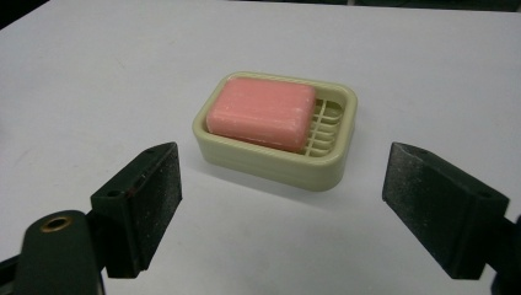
Determine the length of the pink soap bar at (261, 111).
0.074 m
What depth would a depth sensor at the camera report for the soap dish at (309, 169)?
0.182 m
How much distance separates the camera from the pink soap bar at (261, 111)?
0.195 m
